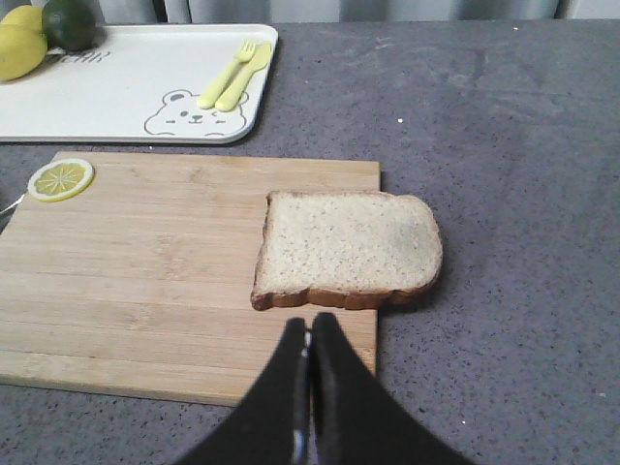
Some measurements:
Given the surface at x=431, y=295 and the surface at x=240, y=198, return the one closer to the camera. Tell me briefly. Should be the surface at x=431, y=295.
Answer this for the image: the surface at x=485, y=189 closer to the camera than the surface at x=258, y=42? yes
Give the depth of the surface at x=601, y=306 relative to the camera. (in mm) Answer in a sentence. Its depth is about 351 mm.
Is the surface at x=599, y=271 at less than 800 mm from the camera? yes
